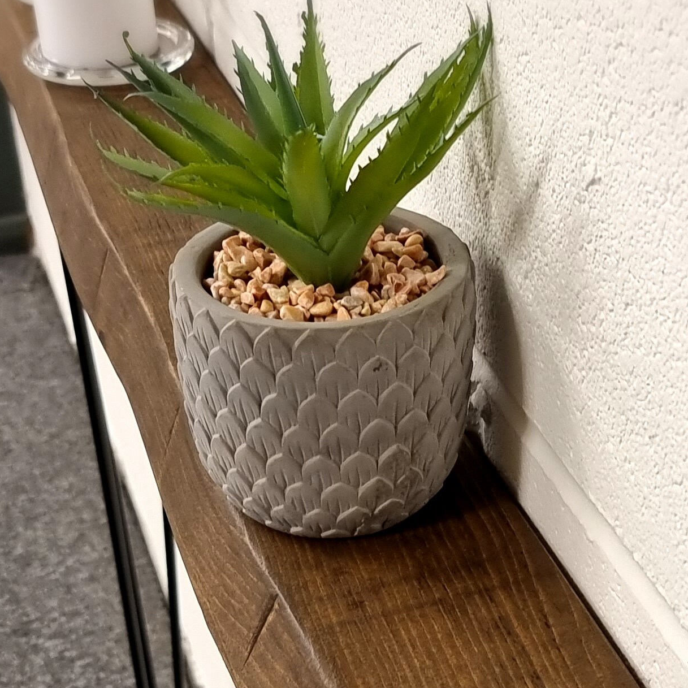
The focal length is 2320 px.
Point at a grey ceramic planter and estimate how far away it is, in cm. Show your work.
Location: (327, 396)
Edge pixels: (185, 399), (469, 393)
Size in pixels = sqrt((469 - 185)^2 + (399 - 393)^2) = 284 px
Real size: about 11.4 cm
Depth = focal length * real size / size in pixels = 2320 * 11.4 / 284 = 93.1 cm
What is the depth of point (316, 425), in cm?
92.3
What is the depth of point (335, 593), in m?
0.96
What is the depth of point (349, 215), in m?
0.93
